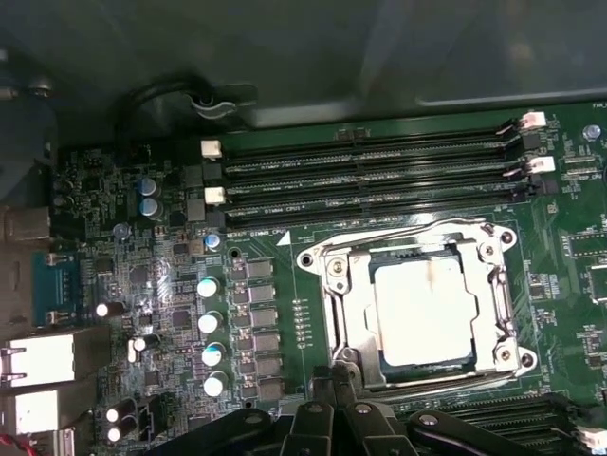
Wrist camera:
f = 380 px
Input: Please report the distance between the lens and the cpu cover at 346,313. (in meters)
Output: 0.163 m
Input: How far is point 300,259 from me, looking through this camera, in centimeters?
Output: 16.8 cm
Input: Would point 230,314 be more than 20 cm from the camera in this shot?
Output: no
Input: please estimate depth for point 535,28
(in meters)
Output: 0.125 m
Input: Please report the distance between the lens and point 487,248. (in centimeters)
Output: 16.9 cm
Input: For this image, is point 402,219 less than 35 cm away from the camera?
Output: yes
